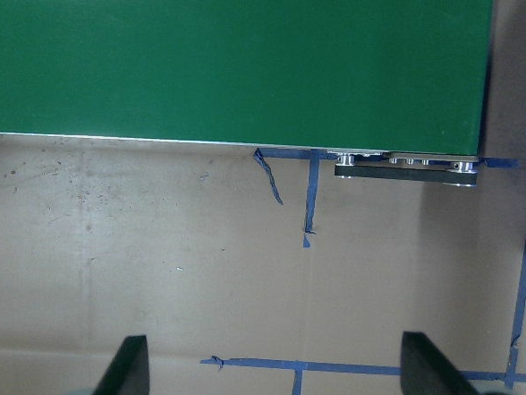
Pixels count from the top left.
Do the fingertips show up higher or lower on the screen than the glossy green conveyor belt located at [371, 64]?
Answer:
lower
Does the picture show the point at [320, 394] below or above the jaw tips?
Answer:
below
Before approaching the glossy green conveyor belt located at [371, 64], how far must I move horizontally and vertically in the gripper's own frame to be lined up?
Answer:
10.2 centimetres to the right, then 14.8 centimetres up
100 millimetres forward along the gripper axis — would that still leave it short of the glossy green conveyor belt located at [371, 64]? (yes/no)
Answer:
yes
